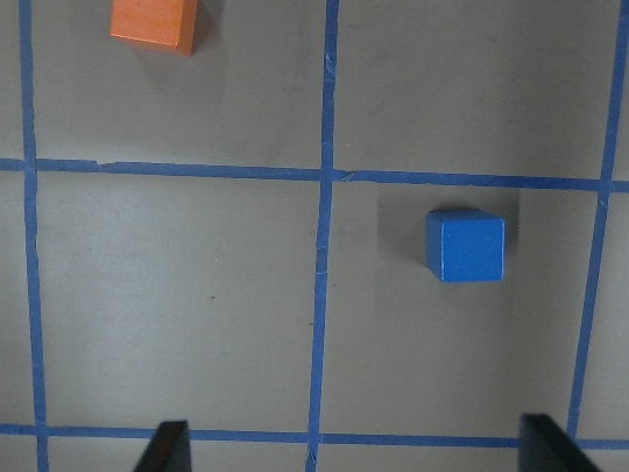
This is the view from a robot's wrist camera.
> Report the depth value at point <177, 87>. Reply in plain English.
The distance from the camera to point <177, 87> is 0.435 m.
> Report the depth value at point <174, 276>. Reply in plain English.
The distance from the camera to point <174, 276> is 0.461 m.
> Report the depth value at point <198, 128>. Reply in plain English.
The distance from the camera to point <198, 128> is 0.441 m.
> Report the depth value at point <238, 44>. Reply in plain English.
The distance from the camera to point <238, 44> is 0.430 m.
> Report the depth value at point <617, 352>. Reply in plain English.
The distance from the camera to point <617, 352> is 0.483 m.
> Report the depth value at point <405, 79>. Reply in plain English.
The distance from the camera to point <405, 79> is 0.438 m.
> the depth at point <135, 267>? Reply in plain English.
The distance between the camera and point <135, 267> comes out to 0.459 m.
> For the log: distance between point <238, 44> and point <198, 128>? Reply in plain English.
In the real scene, point <238, 44> and point <198, 128> are separated by 0.074 m, point to point.
